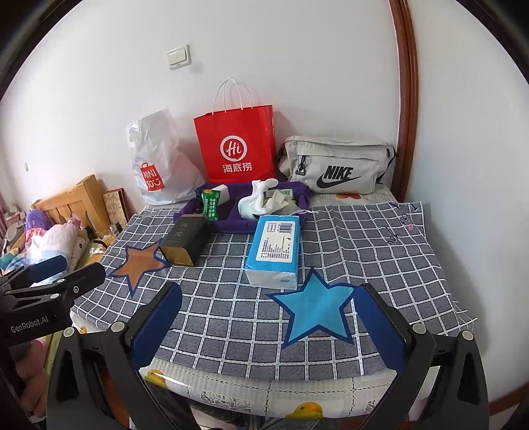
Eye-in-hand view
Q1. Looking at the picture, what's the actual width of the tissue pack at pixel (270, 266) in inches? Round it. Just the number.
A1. 4

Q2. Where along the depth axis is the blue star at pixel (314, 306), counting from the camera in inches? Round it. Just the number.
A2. 13

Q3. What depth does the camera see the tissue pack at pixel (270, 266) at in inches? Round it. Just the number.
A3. 13

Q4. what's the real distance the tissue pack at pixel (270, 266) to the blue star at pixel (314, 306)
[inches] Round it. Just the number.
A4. 4

